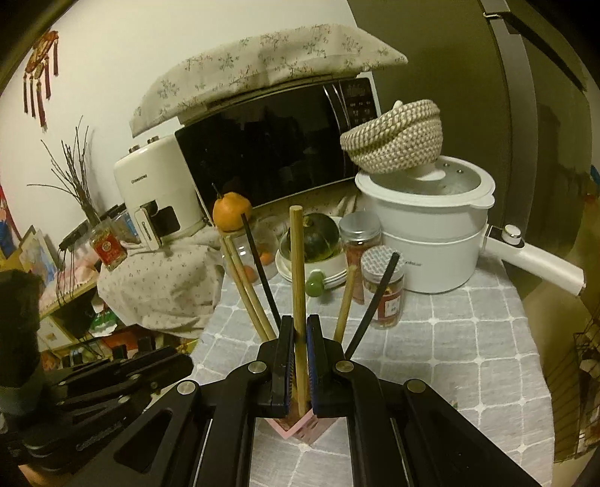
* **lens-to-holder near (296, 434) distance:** 0.172 metres
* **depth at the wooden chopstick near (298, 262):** 0.107 metres
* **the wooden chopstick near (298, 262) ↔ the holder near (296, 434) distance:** 0.172 metres
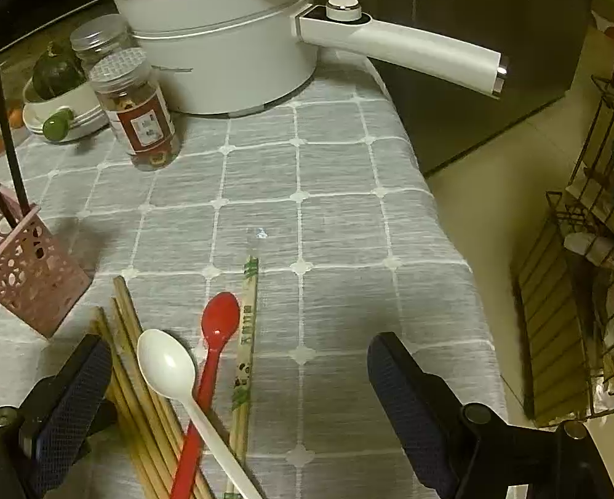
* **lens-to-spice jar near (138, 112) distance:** 0.299 metres
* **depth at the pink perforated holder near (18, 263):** 0.208 metres
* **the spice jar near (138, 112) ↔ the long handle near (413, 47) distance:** 0.254 metres
